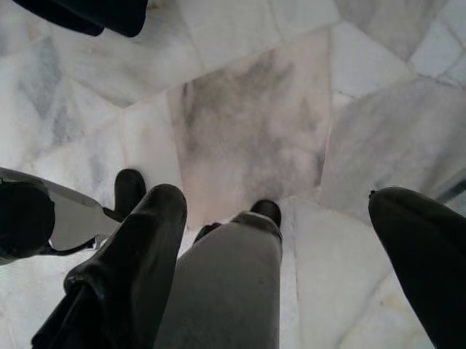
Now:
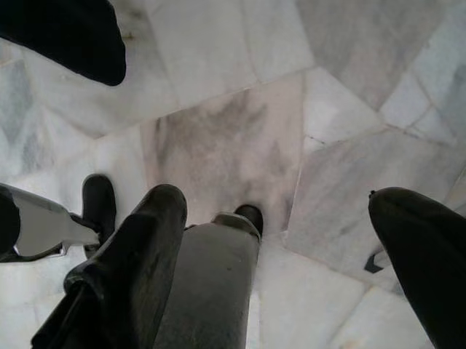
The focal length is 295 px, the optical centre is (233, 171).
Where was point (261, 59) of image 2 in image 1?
[285, 18]
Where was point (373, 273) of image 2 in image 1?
hidden
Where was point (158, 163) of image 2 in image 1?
[186, 127]
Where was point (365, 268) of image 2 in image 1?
hidden
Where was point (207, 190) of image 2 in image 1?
[236, 151]
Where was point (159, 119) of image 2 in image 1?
[186, 84]
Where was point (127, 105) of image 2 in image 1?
[153, 73]
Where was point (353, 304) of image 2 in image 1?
hidden
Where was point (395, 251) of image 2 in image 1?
on the gripper
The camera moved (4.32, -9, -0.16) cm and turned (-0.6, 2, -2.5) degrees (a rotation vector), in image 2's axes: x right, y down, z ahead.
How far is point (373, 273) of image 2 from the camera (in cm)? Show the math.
Same point in image 1: hidden, so can't triangulate
Estimated depth ≈ 59.6 cm
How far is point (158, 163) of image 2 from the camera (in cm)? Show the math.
Same point in image 1: (186, 127)
Lens distortion: small
Corrected for the turn = (186, 127) rotated by (0.6, -2, 2.5) degrees = (177, 121)
Shift in y = 121 − 163 = -42 px
Pixels from centre = 121 − 171 = -50 px
Depth = (focal length × move down − pixels from centre × move ahead) / shift = (295 × (-9) − (-50) × (-0.16)) / (-42) = (-2655 − 8) / (-42) = -2663 / (-42) = 63.4 cm
